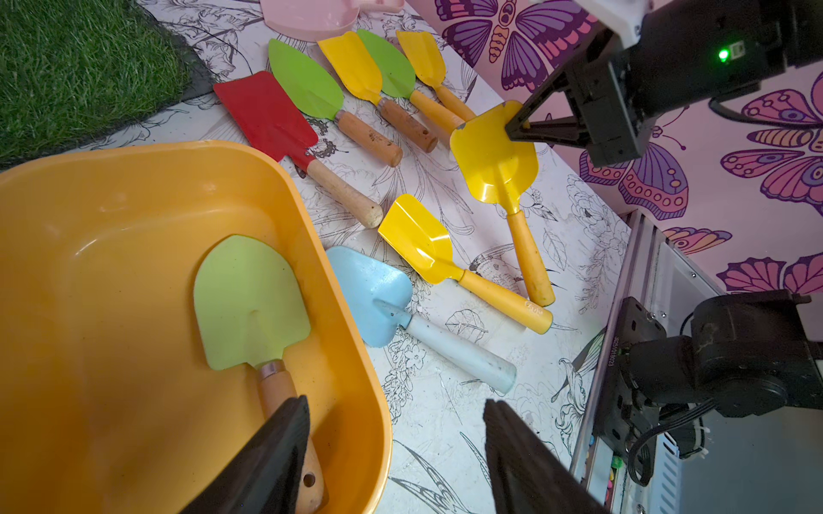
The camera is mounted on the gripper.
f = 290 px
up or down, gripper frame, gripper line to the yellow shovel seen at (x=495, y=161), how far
It's 3.6 centimeters up.
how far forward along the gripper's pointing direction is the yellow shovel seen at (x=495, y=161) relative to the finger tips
Around 21.7 centimeters forward.
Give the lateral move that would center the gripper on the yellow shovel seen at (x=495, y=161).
Something like 9.2 centimeters right.
